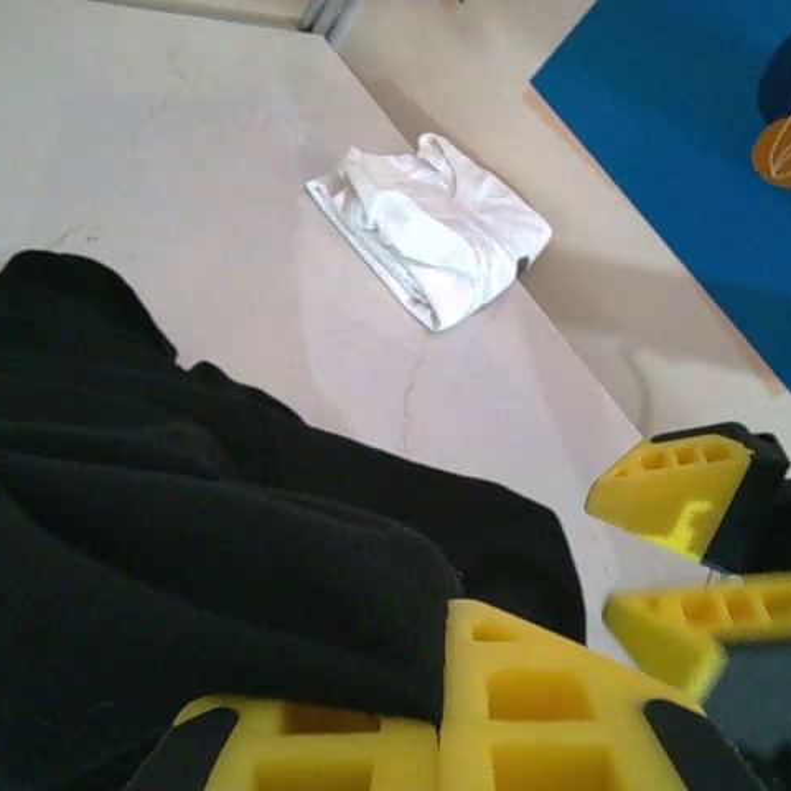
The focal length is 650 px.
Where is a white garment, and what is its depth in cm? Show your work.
Location: (447, 234)
Edges: (380, 154), (500, 292)
Size in the image = √((500 - 380)² + (292 - 154)²) = 183 px
Real size ≈ 16.3 cm
Depth = focal length × real size / size in the image = 650 × 16.3 / 183 = 57.9 cm
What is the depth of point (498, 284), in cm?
60.5
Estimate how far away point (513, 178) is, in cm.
71.1
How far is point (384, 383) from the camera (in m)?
0.480
